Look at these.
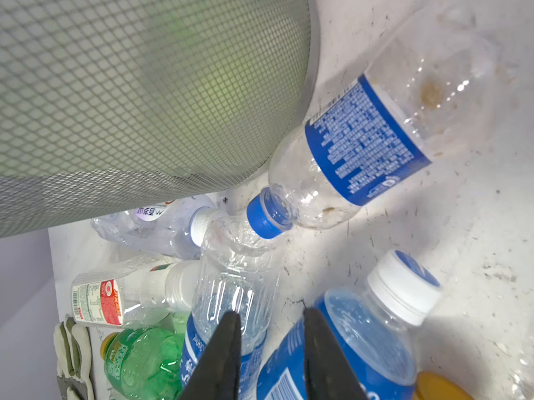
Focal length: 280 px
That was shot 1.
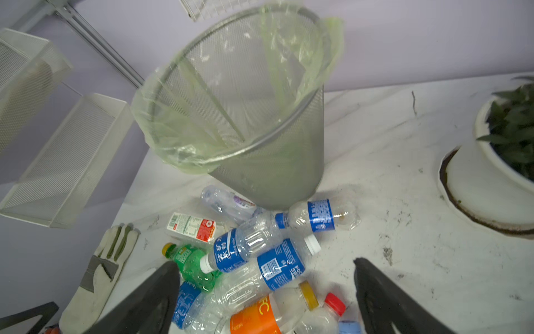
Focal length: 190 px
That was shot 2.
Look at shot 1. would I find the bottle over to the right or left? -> right
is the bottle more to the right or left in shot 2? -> left
